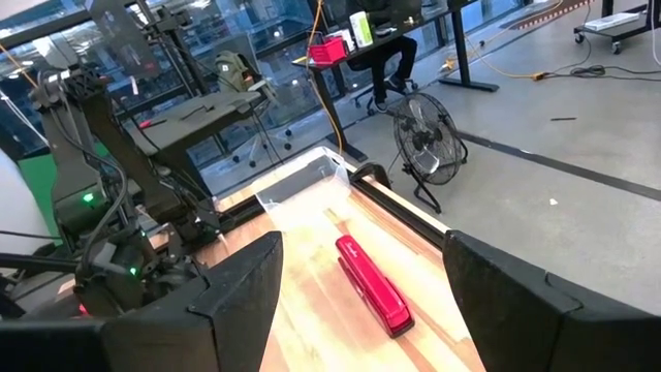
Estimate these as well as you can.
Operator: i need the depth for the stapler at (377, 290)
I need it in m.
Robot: roughly 0.439 meters
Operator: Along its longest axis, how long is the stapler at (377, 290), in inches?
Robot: roughly 6.6 inches
